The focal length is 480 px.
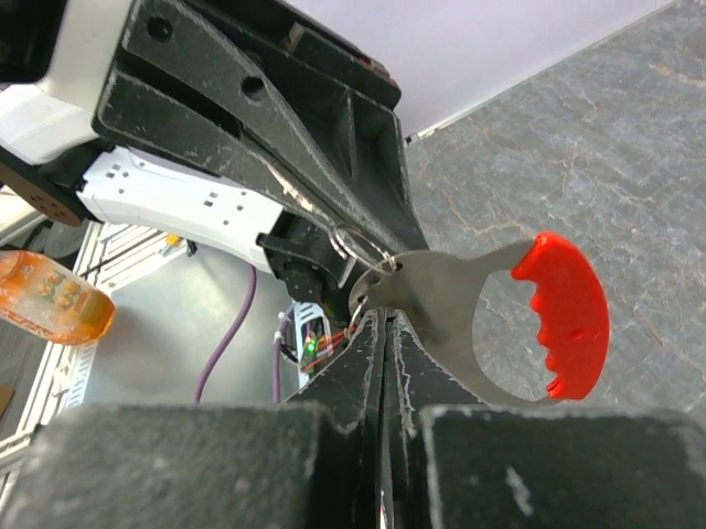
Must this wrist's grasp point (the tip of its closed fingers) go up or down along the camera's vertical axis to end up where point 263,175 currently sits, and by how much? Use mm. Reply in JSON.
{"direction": "up", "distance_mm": 48}

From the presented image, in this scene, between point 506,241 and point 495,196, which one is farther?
point 495,196

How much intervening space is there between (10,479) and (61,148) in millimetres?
480

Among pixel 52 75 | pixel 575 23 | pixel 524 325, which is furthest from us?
pixel 575 23

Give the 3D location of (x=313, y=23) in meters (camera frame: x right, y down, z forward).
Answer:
(-0.015, -0.094, 0.187)

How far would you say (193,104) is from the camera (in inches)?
6.58

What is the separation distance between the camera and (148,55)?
0.156 meters

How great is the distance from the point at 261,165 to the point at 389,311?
6.8 centimetres

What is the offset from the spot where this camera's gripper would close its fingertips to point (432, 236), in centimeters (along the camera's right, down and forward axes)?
(8.1, -4.9, 38.7)

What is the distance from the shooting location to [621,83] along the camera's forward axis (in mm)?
529

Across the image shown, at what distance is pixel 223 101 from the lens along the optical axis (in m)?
0.162

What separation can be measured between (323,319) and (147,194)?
21.9 centimetres

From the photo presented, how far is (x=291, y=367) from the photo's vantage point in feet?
1.714

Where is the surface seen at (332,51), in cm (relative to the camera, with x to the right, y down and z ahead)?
(-0.7, -8.2, 18.3)

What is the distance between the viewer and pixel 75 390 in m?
0.691

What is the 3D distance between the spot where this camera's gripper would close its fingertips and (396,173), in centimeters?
6.5

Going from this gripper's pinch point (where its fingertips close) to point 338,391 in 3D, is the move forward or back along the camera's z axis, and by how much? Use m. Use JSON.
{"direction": "back", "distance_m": 0.065}

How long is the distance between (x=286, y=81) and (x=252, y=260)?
0.279m

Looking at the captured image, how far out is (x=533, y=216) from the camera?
1.581 feet

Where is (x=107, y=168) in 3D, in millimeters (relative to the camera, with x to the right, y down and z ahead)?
(-234, -92, 475)

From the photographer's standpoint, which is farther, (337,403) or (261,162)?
(261,162)

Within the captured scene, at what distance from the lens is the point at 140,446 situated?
0.109ft

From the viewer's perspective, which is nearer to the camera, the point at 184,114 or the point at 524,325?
the point at 184,114

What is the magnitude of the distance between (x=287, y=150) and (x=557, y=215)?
0.384m

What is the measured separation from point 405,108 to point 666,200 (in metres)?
0.402

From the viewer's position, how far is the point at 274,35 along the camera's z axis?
0.186 metres

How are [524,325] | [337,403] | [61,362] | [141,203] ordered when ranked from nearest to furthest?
[337,403]
[524,325]
[141,203]
[61,362]
